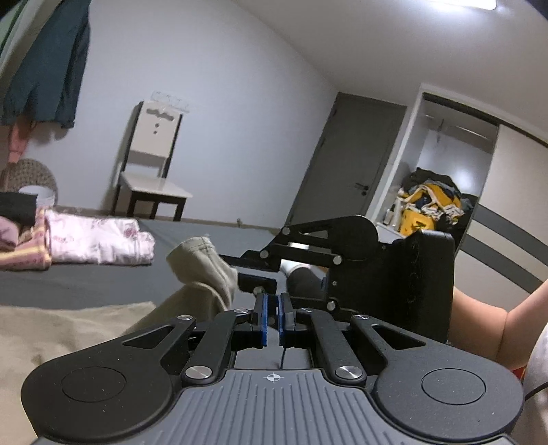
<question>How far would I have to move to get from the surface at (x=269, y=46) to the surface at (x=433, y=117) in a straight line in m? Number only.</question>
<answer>1.75</answer>
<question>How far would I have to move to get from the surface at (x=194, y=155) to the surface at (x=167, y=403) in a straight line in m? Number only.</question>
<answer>2.13</answer>
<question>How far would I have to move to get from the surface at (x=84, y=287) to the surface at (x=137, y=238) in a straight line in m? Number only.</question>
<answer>0.19</answer>
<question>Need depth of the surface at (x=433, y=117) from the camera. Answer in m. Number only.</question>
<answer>2.01</answer>
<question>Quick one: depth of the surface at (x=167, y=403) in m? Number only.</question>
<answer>0.05</answer>
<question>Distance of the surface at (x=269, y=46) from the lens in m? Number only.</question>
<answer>1.90</answer>
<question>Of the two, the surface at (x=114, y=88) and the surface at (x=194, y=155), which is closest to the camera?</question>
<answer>surface at (x=114, y=88)</answer>
